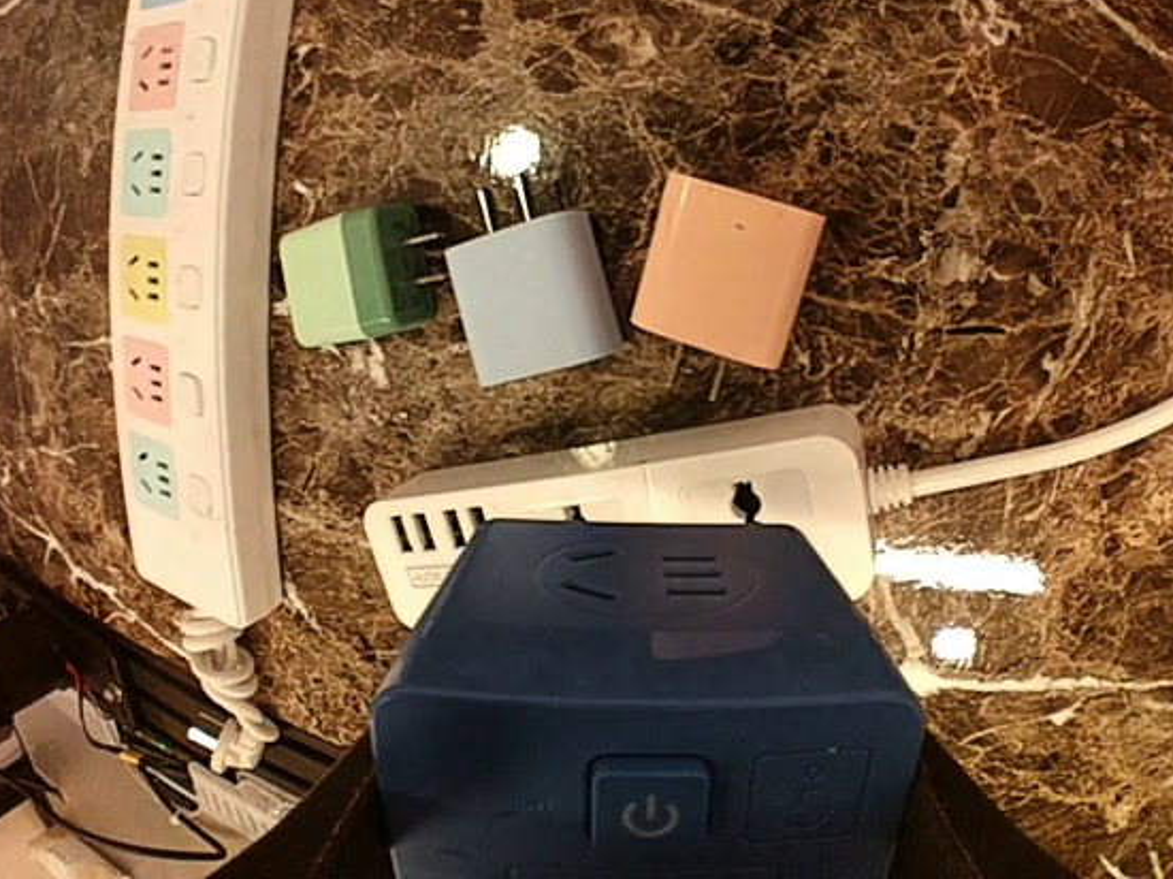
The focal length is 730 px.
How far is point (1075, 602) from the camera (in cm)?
19.6
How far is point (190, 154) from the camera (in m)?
0.224
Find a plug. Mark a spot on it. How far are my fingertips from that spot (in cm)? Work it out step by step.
Where the fingertips would meet: pixel (645, 740), depth: about 9.4 cm
Plug: pixel (527, 282), depth: about 19.9 cm
Forward = object depth - fingertip depth = 19.9 - 9.4 = 10.5 cm
Right of the fingertips: about -3.2 cm
Down from the fingertips: about -7.6 cm
Total distance = sqrt(forward^2 + right^2 + down^2) = sqrt(10.5^2 + (-3.2)^2 + (-7.6)^2) = 13.4 cm
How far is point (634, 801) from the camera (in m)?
0.066
